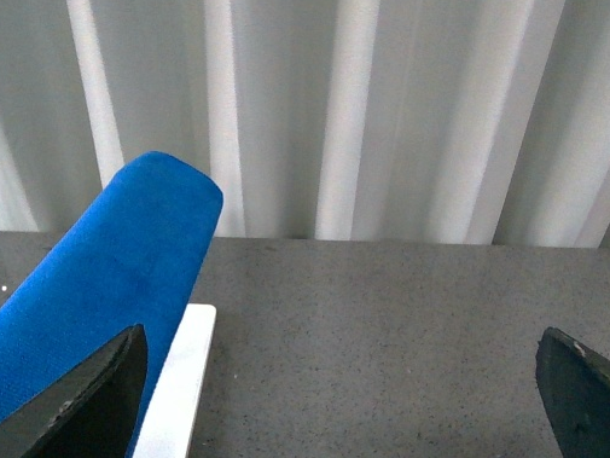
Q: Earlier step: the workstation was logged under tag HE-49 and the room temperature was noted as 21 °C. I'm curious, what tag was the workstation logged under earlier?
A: The workstation was logged under tag HE-49.
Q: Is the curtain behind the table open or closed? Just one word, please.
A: Closed
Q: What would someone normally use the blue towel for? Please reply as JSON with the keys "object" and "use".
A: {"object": "blue towel", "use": "drying or wiping things"}
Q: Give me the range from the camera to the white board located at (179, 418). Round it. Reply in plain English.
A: Measured from the camera, the white board located at (179, 418) is 0.39 meters away.
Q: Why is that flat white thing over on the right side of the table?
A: The flat white thing is actually on the left side of the table, not the right.
